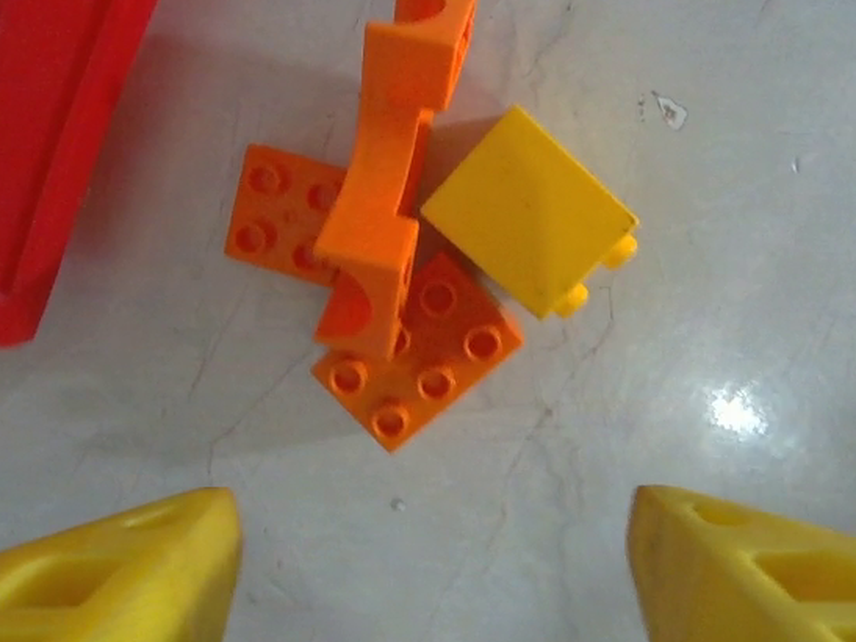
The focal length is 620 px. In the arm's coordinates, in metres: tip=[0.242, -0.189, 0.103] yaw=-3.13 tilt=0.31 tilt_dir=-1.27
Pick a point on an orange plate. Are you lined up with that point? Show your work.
Orange plate: at (459, 334)
Where the gripper would land: (453, 384)
Error right in the picture ≈ 0.001 m
Error up in the picture ≈ 0.013 m
Picture right, in the arm's axes = (cos(yaw), sin(yaw)) = (cos(-3.13), sin(-3.13)) = (-1.000, -0.012)
Picture up, in the arm's axes = (-sin(yaw), cos(yaw)) = (0.012, -1.000)
Move = error right × picture right + error up × picture up = 0.001 × (-1.000, -0.012) + 0.013 × (0.012, -1.000) = (-0.001, -0.013) m
New position = tip + move = (0.242, -0.189) + (-0.001, -0.013) = (0.241, -0.202) m
Distance to move = √((-0.001)² + (-0.013)²) = 0.013 m
Lined up (within 0.02 m)? 0.013 < 0.02, so yes
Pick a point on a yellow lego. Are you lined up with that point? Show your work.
Yellow lego: at (521, 207)
Where the gripper would land: (453, 384)
Error right in the picture ≈ 0.016 m
Error up in the picture ≈ 0.046 m
Picture right, in the arm's axes = (cos(yaw), sin(yaw)) = (cos(-3.13), sin(-3.13)) = (-1.000, -0.012)
Picture up, in the arm's axes = (-sin(yaw), cos(yaw)) = (0.012, -1.000)
Move = error right × picture right + error up × picture up = 0.016 × (-1.000, -0.012) + 0.046 × (0.012, -1.000) = (-0.015, -0.046) m
New position = tip + move = (0.242, -0.189) + (-0.015, -0.046) = (0.227, -0.235) m
Distance to move = √((-0.015)² + (-0.046)²) = 0.048 m
Lined up (within 0.02 m)? 0.048 ≥ 0.02, so no
